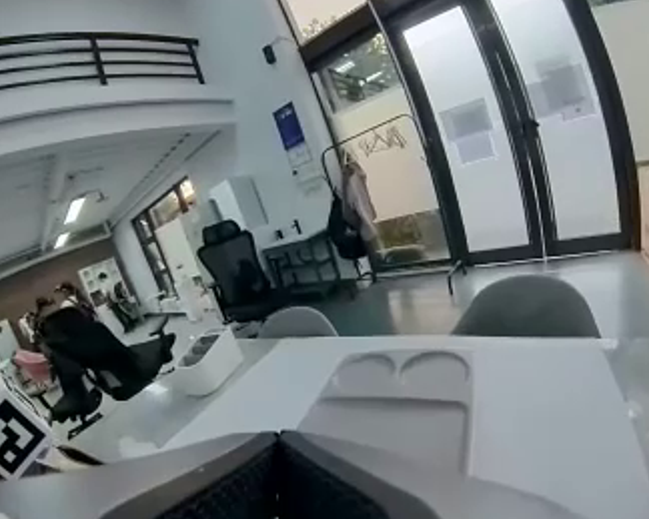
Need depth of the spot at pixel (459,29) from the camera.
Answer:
214.5 cm
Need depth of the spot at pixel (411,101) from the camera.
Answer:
253.9 cm
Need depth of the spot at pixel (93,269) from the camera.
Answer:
459.5 cm
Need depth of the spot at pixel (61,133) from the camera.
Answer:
187.5 cm
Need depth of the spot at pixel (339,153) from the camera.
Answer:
293.5 cm
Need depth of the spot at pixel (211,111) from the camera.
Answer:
312.2 cm
